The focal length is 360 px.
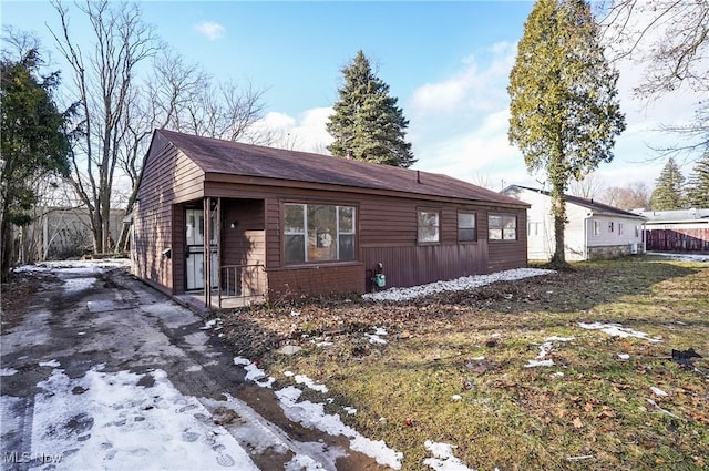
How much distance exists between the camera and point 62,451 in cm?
267

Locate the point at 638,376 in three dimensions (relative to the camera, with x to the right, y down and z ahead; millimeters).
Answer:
(2996, 1483, 3799)

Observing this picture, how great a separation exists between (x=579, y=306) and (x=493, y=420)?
575 centimetres

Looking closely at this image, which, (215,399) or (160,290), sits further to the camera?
(160,290)

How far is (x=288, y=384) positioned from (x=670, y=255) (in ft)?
94.5

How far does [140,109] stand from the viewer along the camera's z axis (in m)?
26.6

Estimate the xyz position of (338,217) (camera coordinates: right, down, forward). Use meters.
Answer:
(-0.38, -0.42, 8.55)

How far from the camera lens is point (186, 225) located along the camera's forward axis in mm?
9055

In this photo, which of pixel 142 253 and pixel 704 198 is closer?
pixel 142 253

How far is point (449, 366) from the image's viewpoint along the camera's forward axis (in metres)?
4.16

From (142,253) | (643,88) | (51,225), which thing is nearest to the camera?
(643,88)

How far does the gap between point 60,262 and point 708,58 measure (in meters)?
26.0

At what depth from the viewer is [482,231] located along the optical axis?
42.8 ft

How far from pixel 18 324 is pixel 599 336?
9748mm

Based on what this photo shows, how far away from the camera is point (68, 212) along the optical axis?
81.3 ft

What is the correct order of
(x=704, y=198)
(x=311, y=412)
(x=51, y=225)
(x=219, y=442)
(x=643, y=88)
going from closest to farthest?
(x=219, y=442), (x=311, y=412), (x=643, y=88), (x=51, y=225), (x=704, y=198)

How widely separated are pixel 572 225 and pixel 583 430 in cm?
2003

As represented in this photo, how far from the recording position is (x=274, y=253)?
7410 millimetres

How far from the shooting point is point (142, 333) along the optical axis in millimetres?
5926

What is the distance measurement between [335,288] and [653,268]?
567 inches

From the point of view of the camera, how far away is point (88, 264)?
17.9m

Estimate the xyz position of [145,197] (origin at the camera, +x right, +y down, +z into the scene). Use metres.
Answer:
(-6.61, -1.19, 11.40)
